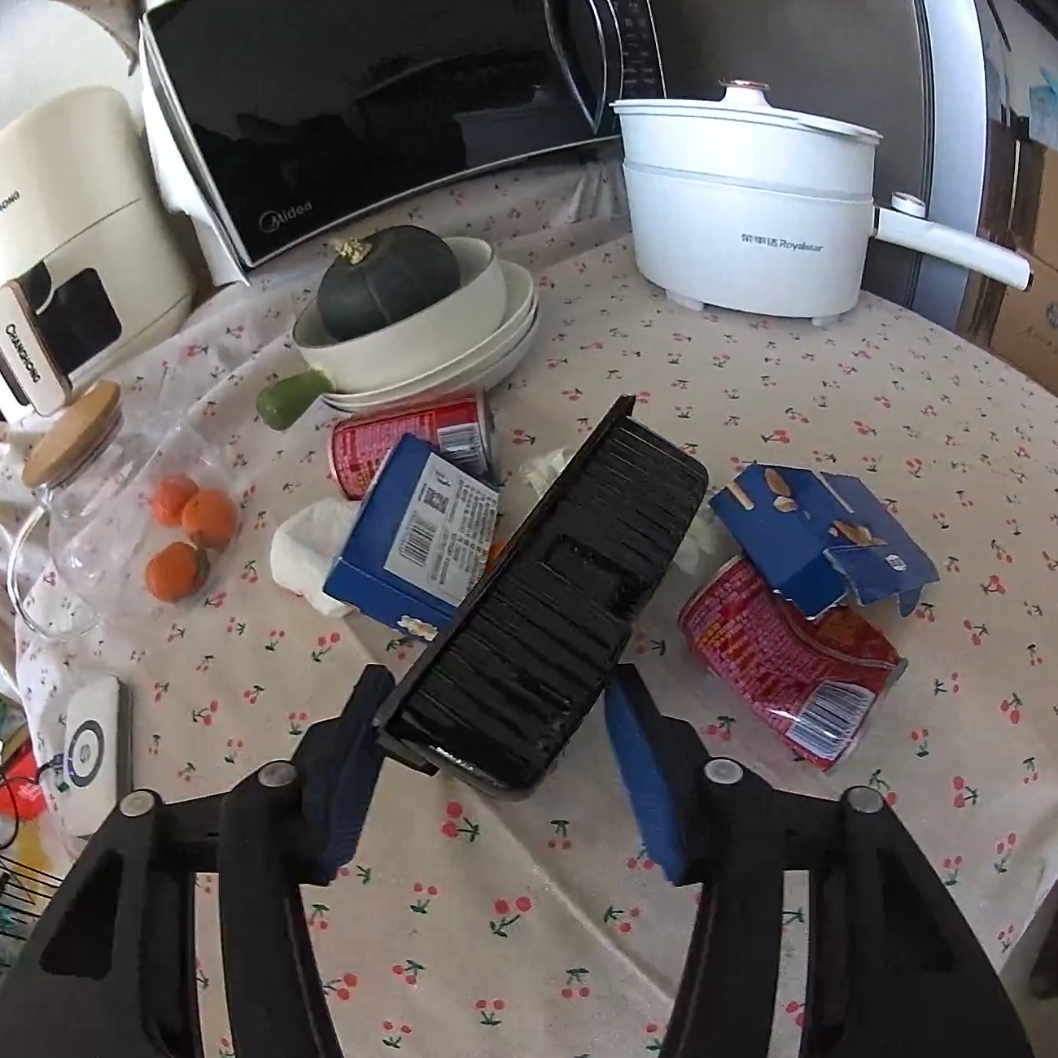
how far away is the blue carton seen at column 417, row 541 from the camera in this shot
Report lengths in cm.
Somewhere near 20.0 cm.
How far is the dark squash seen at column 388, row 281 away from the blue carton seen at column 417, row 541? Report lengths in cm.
They're about 17.7 cm apart.
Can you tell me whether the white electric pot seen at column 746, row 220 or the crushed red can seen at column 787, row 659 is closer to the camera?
The crushed red can is closer.
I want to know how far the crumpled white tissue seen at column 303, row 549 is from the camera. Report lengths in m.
Around 0.228 m.
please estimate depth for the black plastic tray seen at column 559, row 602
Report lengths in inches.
The camera is 4.3 in from the black plastic tray seen at column 559, row 602.
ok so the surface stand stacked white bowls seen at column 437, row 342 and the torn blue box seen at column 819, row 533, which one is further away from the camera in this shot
The surface stand stacked white bowls is the more distant one.
